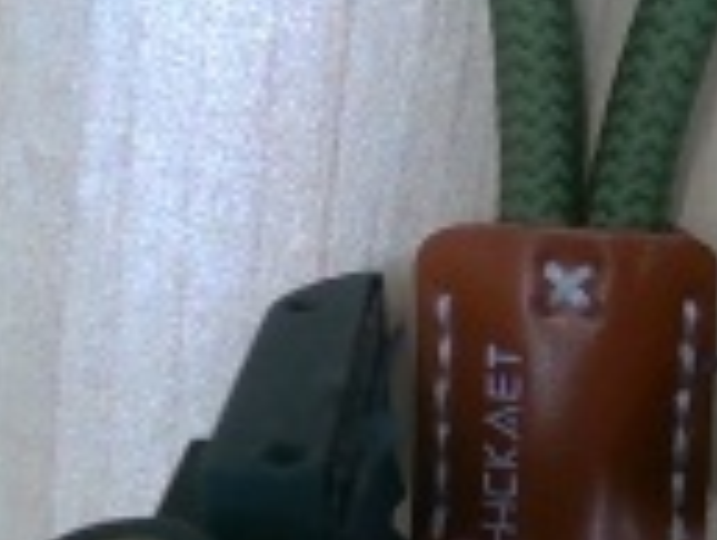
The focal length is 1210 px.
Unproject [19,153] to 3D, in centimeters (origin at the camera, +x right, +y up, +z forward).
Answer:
(-3.1, 1.0, 11.7)

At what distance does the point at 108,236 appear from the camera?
0.117 m

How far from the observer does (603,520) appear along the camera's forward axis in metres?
0.088

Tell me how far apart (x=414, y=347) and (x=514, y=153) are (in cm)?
1.9

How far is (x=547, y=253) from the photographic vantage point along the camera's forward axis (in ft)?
0.290

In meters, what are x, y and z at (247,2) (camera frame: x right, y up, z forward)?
(-0.010, 0.024, 0.114)

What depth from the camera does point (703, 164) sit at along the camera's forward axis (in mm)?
109

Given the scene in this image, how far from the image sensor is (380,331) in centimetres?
9.7

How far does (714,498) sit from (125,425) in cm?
5.6

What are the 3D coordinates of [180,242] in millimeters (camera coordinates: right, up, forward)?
(-16, 2, 116)

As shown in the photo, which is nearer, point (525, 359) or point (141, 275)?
point (525, 359)

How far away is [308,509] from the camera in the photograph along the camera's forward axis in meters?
0.075

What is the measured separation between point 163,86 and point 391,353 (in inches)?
1.33

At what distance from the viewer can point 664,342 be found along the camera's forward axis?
88 millimetres

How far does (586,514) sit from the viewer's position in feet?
0.289

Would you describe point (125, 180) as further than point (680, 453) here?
Yes

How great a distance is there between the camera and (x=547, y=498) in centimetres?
8.9

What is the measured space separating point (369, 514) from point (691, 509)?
26 mm

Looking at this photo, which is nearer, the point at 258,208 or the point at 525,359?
the point at 525,359

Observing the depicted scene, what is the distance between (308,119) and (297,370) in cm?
3.4

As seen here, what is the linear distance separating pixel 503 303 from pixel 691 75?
0.026 m
